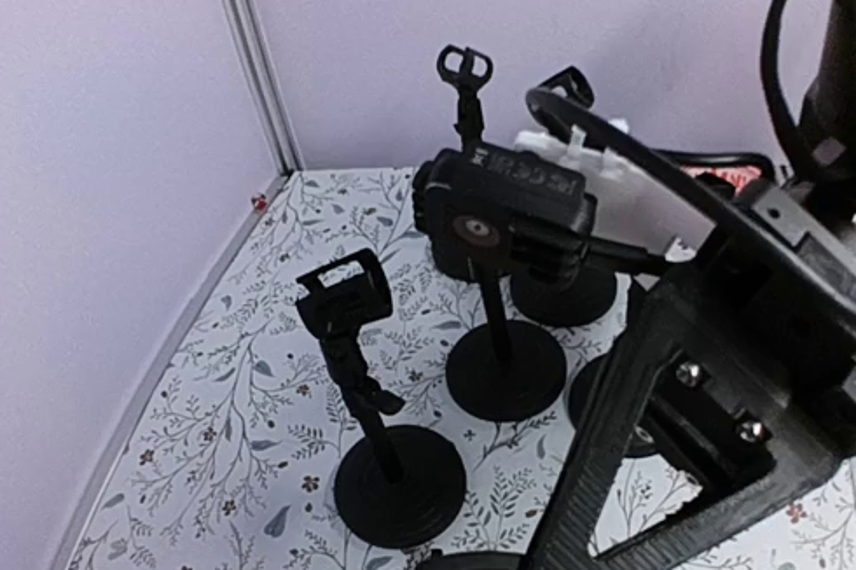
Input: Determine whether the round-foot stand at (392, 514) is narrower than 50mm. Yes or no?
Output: no
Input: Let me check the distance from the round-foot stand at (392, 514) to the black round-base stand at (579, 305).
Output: The distance is about 278mm.
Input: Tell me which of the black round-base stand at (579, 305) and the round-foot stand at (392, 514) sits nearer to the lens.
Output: The round-foot stand is in front.
